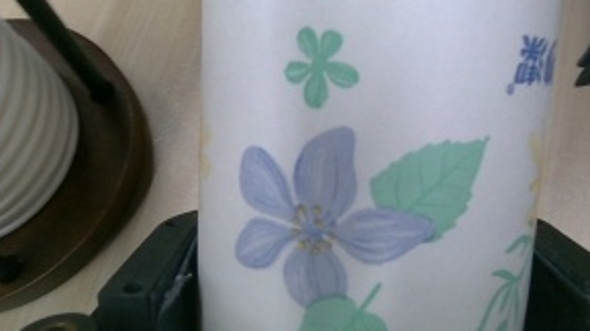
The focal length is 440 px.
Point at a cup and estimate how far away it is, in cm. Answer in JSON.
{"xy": [380, 64], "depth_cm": 4.7}
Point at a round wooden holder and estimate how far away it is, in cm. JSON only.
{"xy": [56, 244], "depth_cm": 13.5}
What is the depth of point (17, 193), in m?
0.13
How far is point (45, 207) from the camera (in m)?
0.14
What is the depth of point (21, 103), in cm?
12.0
